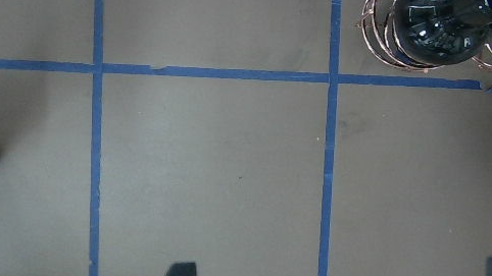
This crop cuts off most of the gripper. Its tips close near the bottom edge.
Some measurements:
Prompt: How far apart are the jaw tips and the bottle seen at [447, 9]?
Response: 0.191m

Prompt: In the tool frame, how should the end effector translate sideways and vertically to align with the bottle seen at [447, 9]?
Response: right 0.077m; up 0.100m

